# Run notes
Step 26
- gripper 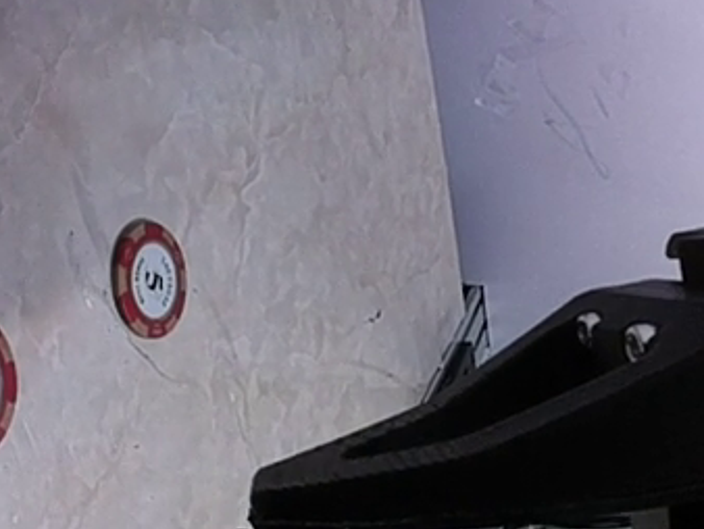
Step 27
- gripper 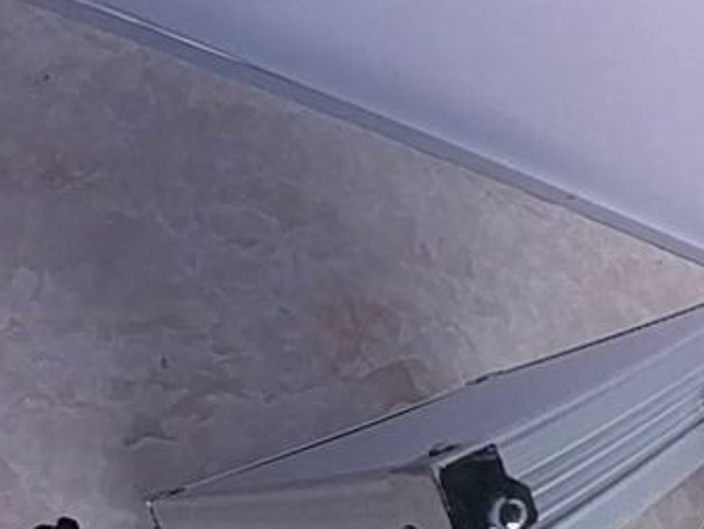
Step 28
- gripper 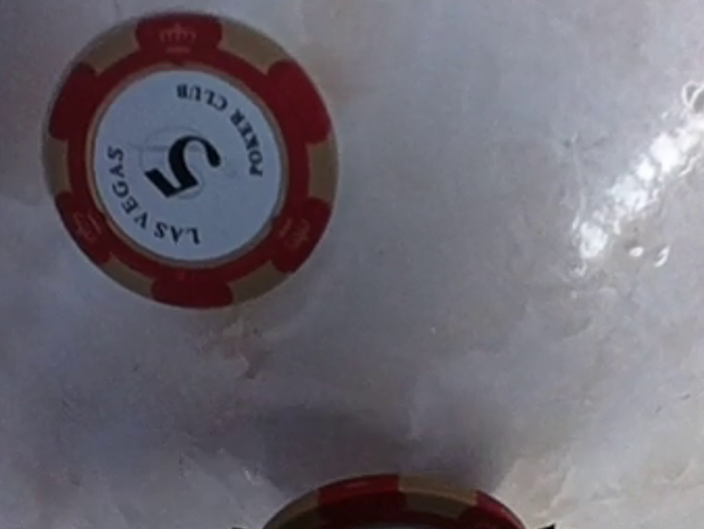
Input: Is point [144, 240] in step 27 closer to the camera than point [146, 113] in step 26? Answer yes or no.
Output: No
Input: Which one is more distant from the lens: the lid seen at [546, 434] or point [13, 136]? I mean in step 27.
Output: Point [13, 136]
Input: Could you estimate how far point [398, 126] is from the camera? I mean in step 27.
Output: About 0.548 meters
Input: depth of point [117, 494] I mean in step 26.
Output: About 0.224 meters
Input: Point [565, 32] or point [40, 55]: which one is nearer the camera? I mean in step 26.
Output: Point [40, 55]
